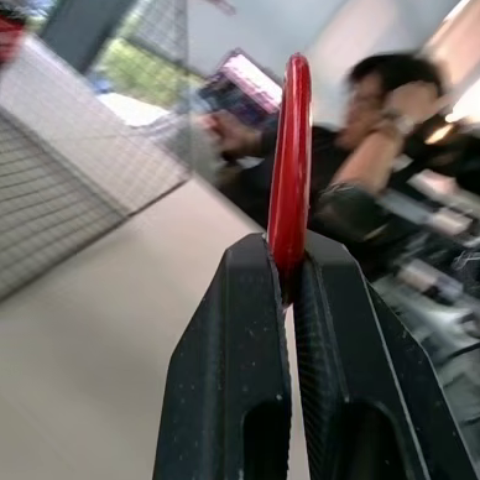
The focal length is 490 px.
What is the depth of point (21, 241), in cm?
33.6
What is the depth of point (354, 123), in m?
0.99
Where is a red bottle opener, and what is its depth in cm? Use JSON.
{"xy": [290, 151], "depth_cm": 8.4}
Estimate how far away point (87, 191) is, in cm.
46.5
